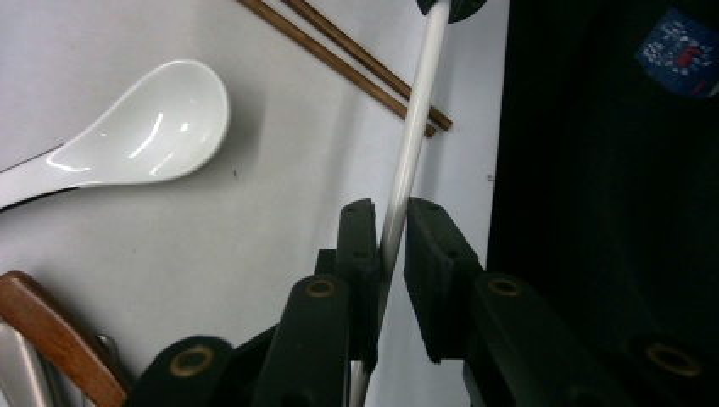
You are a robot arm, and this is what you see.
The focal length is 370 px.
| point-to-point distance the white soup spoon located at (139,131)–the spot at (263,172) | 0.05 meters |
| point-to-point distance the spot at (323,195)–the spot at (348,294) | 0.09 meters |
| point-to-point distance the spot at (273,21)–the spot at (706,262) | 0.22 meters |
